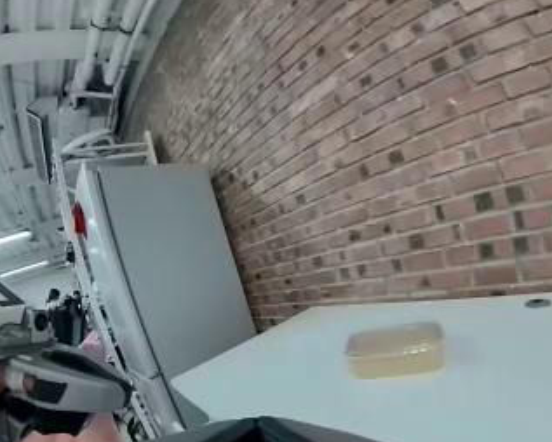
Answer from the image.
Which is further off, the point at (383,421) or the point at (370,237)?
point at (370,237)
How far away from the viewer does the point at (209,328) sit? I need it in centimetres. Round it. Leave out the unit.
101
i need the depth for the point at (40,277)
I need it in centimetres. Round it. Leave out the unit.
302
